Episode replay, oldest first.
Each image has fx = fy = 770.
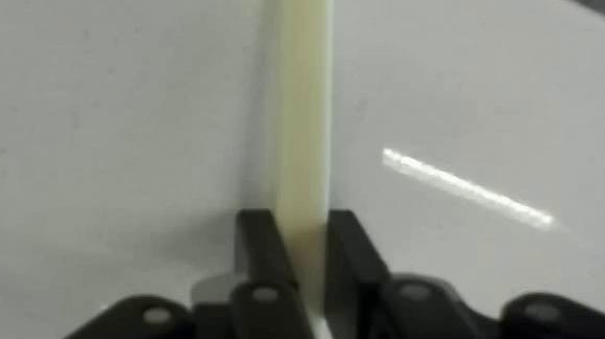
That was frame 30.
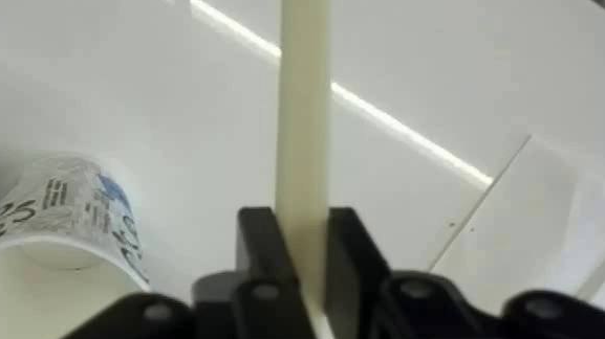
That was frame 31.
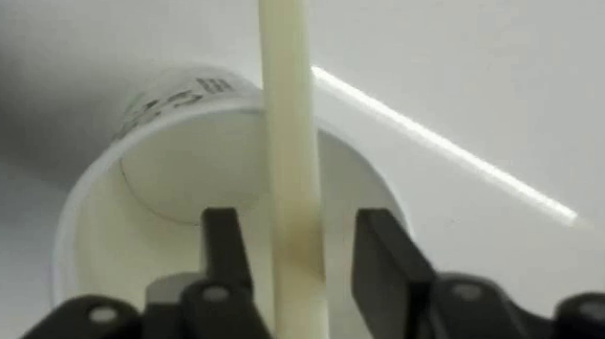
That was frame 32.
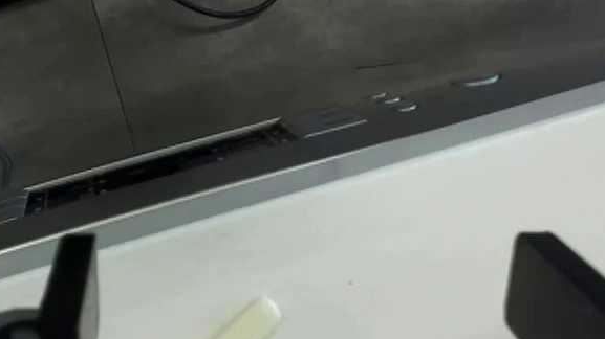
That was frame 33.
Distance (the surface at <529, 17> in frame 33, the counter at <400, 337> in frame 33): 104.1 centimetres
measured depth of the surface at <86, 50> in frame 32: 27.0 centimetres
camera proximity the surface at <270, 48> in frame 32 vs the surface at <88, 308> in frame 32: the surface at <88, 308> in frame 32
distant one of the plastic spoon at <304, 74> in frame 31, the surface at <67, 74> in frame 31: the surface at <67, 74> in frame 31
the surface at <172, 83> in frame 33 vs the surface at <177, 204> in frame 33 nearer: the surface at <177, 204> in frame 33
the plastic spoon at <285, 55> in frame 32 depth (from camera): 16.6 centimetres
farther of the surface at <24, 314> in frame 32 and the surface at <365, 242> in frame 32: the surface at <24, 314> in frame 32
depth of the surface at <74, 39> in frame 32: 26.8 centimetres
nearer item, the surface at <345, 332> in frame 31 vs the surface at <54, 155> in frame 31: the surface at <345, 332> in frame 31
